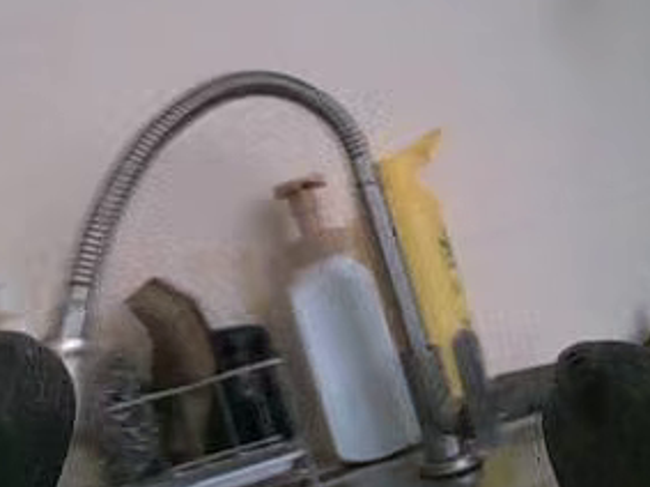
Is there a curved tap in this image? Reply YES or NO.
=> YES
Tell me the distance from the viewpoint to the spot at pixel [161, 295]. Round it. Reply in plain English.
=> Its depth is about 58 cm.
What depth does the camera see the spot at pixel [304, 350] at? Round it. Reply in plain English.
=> Around 59 cm.
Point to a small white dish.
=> This photo doesn't show any small white dish.
